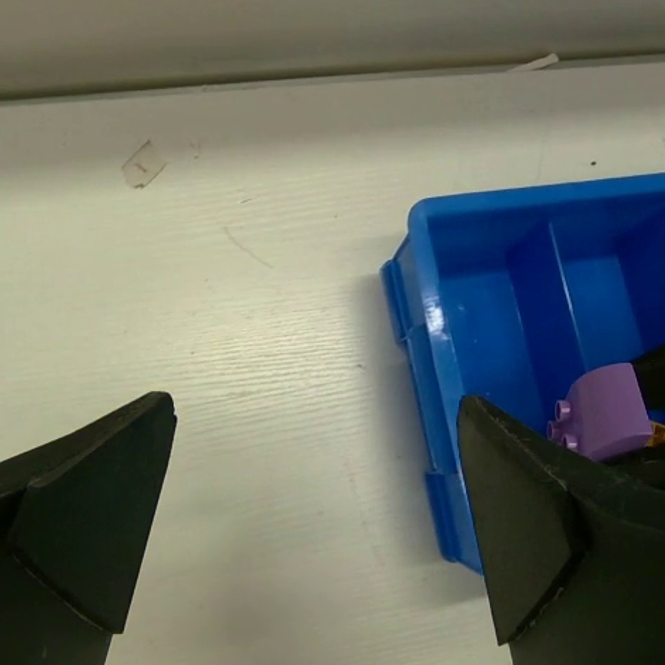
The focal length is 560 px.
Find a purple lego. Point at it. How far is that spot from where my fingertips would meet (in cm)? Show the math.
Where the fingertips would meet: pixel (312, 407), depth: about 14.9 cm
Purple lego: pixel (602, 422), depth: about 20.6 cm
Forward = object depth - fingertip depth = 20.6 - 14.9 = 5.7 cm
Right of the fingertips: about 10.6 cm
Down from the fingertips: about 1.3 cm
Straight-line distance = sqrt(forward^2 + right^2 + down^2) = sqrt(5.7^2 + 10.6^2 + 1.3^2) = 12.1 cm
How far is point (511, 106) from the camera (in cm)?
40.3
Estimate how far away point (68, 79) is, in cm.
37.2
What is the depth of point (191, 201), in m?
0.354
